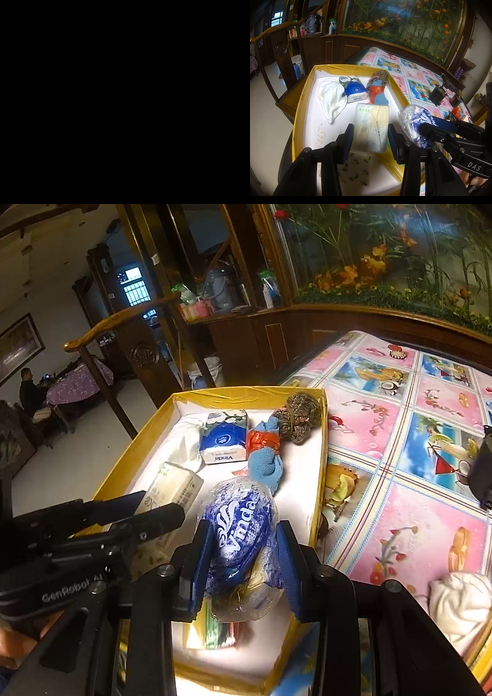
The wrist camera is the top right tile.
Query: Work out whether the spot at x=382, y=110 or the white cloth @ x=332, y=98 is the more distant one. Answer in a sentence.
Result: The white cloth @ x=332, y=98, it's more distant.
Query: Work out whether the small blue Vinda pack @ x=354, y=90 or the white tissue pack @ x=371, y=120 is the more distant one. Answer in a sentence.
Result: The small blue Vinda pack, it's more distant.
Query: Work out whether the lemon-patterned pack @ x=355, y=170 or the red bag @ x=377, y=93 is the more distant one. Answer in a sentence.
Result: The red bag, it's more distant.
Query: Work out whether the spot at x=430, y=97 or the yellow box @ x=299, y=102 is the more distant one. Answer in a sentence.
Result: The spot at x=430, y=97, it's more distant.
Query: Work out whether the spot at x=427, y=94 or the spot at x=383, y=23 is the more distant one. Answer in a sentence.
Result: The spot at x=383, y=23, it's more distant.
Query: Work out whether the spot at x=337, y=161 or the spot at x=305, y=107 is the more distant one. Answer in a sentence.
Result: The spot at x=305, y=107, it's more distant.
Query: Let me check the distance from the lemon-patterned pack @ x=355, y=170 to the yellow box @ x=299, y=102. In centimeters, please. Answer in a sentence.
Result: I get 14.7cm.
